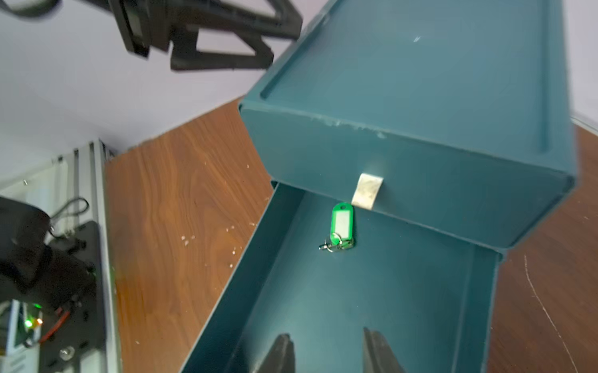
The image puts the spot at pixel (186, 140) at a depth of 0.560 m.
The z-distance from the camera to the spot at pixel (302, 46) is 0.221 m.
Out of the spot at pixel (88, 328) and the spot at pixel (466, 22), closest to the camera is the spot at pixel (466, 22).
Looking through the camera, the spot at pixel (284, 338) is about 0.086 m away.
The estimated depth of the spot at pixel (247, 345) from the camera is 0.296 m.
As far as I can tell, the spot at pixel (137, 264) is 0.400 m from the camera.
